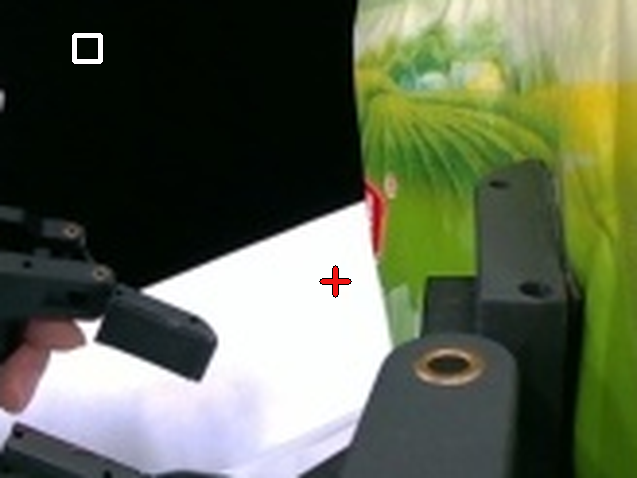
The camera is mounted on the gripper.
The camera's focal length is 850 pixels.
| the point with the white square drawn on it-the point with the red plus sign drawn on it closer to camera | The point with the red plus sign drawn on it. |
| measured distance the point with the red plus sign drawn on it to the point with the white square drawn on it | 0.622 m. |
